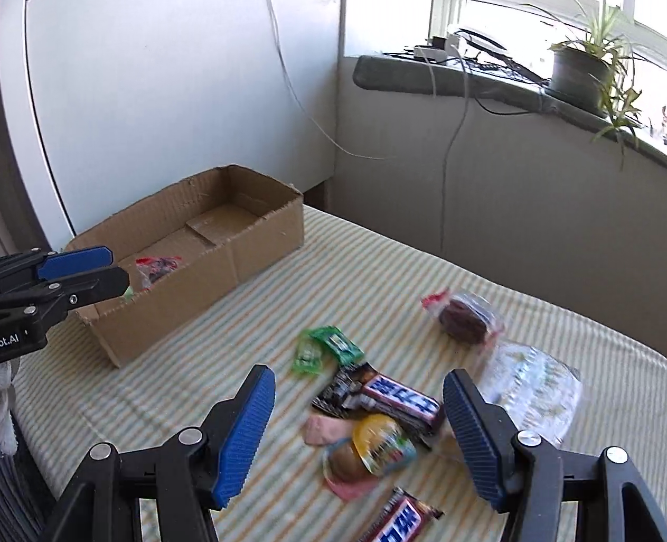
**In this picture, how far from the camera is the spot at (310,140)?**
27.1 in

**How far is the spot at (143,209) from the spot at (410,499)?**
16.0 in

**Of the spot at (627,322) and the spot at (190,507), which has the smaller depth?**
The spot at (190,507)

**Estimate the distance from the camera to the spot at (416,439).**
7.8 in

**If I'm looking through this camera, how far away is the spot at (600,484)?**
1.8 in

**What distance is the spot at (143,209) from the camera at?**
13.9 in

